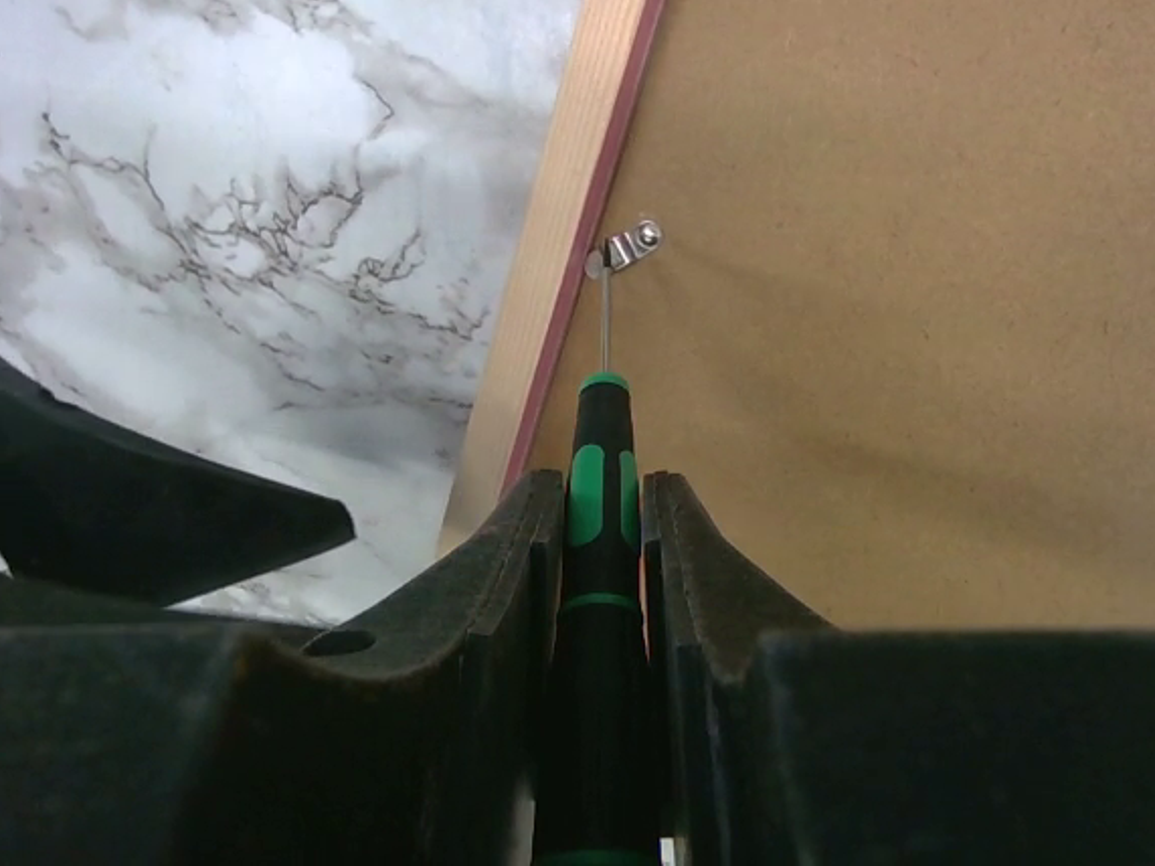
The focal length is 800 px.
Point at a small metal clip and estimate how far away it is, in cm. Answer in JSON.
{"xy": [634, 243], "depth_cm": 20.2}
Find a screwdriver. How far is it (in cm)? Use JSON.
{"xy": [599, 806], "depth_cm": 8.7}
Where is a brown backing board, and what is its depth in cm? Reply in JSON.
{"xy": [949, 334], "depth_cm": 17.8}
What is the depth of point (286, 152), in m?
0.251
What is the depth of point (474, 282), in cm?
23.5
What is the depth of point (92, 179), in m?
0.288
